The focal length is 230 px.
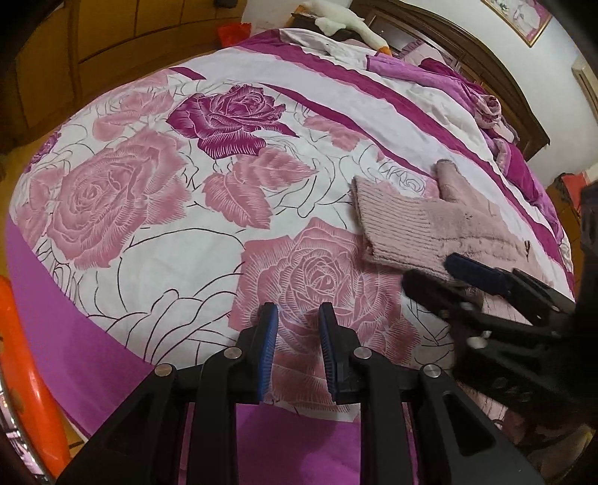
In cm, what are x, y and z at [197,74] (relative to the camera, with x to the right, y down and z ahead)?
(-13.5, -23.5, 21.7)

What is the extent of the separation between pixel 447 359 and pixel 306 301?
0.391 feet

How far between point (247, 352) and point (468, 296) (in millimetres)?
111

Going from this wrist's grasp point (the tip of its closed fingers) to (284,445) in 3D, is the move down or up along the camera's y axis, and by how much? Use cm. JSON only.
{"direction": "down", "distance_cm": 6.4}

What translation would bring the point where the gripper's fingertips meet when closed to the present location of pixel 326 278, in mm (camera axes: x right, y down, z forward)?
(17, -18, 5)

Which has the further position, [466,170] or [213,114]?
[466,170]

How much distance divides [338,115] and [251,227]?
18.9 centimetres

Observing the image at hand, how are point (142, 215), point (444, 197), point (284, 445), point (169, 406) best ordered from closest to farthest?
1. point (169, 406)
2. point (284, 445)
3. point (142, 215)
4. point (444, 197)

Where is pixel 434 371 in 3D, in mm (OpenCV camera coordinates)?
(47, 42, 62)

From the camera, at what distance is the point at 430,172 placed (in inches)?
9.99

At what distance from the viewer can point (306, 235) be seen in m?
0.14

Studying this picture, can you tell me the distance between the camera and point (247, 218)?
13.6cm

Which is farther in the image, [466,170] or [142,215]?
[466,170]

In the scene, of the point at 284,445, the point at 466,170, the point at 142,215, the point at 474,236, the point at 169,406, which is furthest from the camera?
the point at 466,170

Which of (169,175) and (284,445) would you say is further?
(169,175)

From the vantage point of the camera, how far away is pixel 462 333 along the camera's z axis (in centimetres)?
7.9

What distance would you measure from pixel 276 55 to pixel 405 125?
0.949 ft

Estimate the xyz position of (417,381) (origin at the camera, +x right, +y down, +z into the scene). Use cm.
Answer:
(4.2, 4.6, 6.4)

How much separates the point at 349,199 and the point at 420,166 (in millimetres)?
154

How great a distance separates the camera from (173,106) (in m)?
0.17

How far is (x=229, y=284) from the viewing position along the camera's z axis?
0.12 meters

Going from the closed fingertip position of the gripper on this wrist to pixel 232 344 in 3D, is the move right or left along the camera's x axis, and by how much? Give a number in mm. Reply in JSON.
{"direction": "left", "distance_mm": 33}

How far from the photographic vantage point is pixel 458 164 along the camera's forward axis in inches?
12.65

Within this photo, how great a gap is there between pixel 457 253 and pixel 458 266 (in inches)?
0.49

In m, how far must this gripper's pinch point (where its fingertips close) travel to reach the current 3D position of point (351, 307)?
0.03

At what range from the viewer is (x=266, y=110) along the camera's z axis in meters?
0.20

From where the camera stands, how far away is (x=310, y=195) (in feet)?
0.53
